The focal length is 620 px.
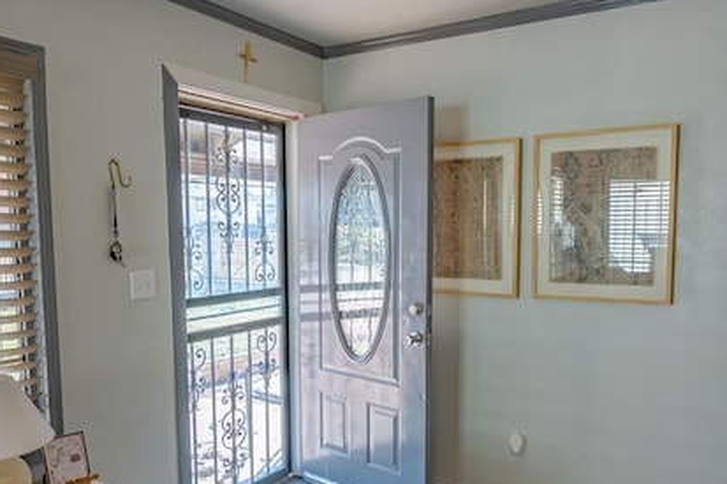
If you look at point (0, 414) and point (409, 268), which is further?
point (409, 268)

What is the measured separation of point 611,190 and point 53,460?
93.7 inches

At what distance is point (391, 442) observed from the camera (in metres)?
2.97

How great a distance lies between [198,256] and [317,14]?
1254 mm

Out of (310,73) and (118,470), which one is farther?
(310,73)

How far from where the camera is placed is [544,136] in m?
2.84

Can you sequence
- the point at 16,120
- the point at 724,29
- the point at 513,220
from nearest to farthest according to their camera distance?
the point at 16,120 → the point at 724,29 → the point at 513,220

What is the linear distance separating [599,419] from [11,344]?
2379 mm

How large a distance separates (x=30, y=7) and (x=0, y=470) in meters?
1.49

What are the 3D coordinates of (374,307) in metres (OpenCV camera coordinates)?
(0.05, 0.32, 3.04)

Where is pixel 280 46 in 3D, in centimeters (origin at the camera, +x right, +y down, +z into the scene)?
(-41, -98, 320)

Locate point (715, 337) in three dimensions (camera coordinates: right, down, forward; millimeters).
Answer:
(1440, 390, 2503)

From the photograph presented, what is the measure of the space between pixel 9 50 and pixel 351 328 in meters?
1.85

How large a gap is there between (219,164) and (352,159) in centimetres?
65

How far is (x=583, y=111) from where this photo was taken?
2.77m

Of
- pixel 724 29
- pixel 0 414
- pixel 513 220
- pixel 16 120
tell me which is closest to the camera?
pixel 0 414

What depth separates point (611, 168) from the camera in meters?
2.70

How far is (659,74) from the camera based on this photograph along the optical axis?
261 cm

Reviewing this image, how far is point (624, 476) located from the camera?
270cm

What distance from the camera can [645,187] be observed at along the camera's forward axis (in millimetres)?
2631

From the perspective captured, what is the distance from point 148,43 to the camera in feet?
8.33

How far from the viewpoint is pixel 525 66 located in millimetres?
2900

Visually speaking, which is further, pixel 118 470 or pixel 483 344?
pixel 483 344
